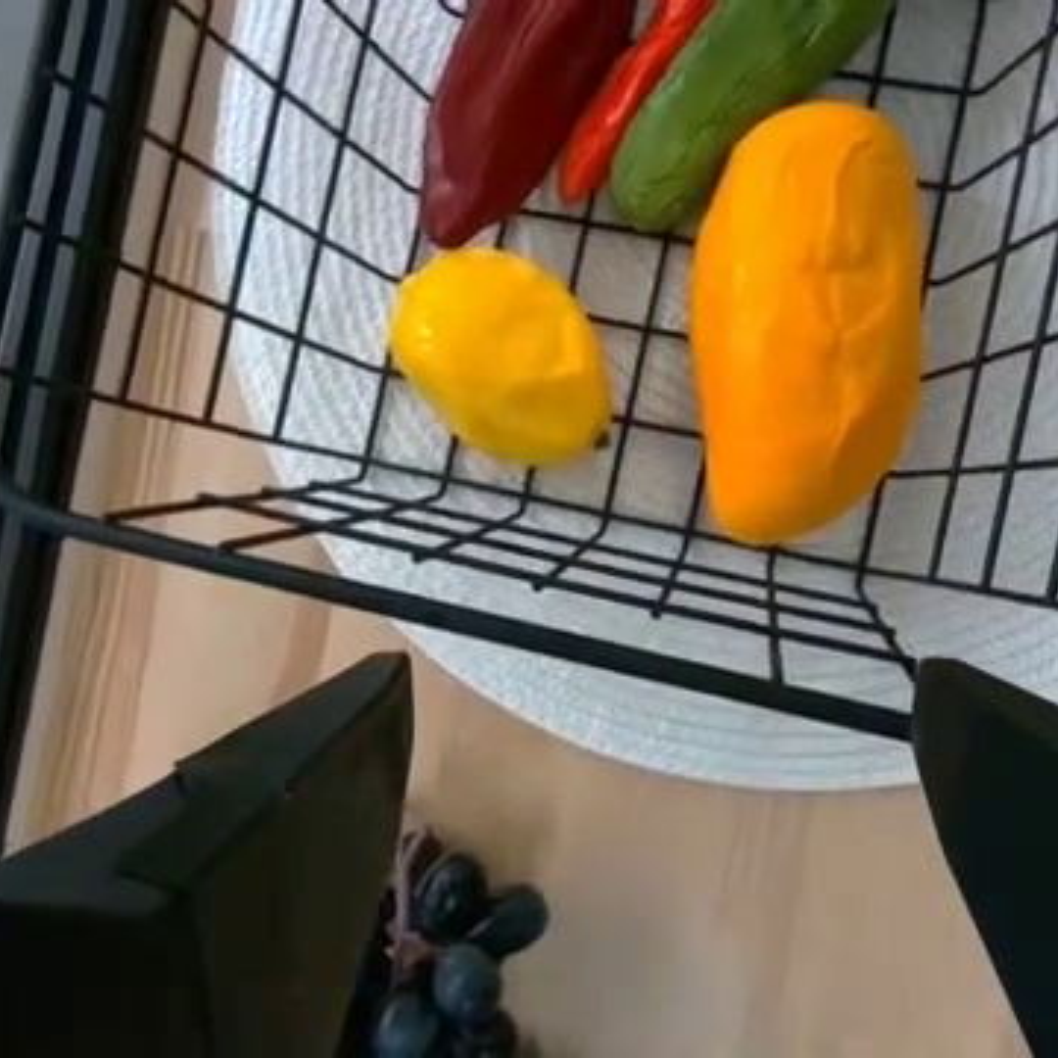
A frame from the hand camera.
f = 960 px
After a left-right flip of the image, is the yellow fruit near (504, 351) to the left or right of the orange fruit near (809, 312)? right
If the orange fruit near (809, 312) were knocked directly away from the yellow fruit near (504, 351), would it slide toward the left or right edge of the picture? right
